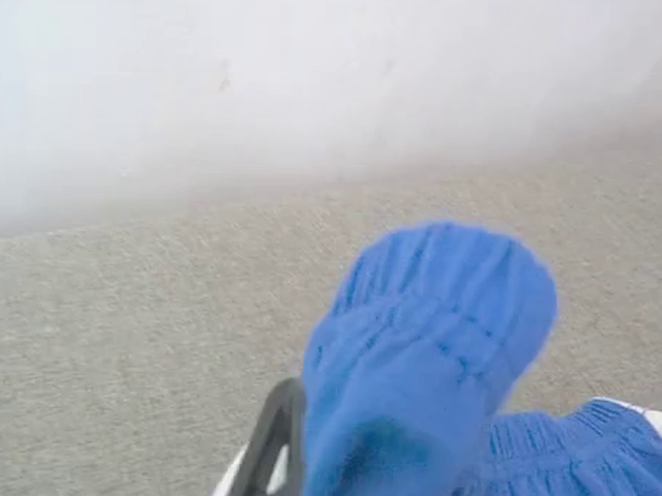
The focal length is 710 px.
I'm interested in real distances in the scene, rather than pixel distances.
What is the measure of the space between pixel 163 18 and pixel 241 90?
0.219ft

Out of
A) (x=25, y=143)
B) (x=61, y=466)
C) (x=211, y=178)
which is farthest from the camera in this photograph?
(x=211, y=178)

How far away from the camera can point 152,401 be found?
0.26 metres

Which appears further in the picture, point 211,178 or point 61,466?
point 211,178

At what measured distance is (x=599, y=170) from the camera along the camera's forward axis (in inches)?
16.70

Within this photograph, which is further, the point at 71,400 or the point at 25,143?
the point at 25,143

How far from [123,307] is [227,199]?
0.20 meters

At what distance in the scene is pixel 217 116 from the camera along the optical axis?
428 millimetres

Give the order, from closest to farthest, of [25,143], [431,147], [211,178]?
[25,143]
[211,178]
[431,147]

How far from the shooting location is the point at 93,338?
272mm

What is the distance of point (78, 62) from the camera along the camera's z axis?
36.9cm

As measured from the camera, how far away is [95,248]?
1.026 ft

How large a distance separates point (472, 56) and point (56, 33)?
0.25 metres

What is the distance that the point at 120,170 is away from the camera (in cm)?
43.2

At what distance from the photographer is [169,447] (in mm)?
241

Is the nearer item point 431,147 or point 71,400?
point 71,400

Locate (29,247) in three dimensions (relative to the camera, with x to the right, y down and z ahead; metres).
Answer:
(-0.130, 0.000, 0.309)

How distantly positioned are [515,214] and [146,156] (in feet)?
0.72

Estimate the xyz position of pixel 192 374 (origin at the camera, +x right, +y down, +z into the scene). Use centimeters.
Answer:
(-5.2, 4.8, 26.6)

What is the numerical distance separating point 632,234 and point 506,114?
0.17 metres

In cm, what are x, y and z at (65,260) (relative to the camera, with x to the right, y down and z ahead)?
(-11.3, 0.6, 30.4)

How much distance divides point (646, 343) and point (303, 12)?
0.24 m

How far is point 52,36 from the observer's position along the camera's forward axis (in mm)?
354
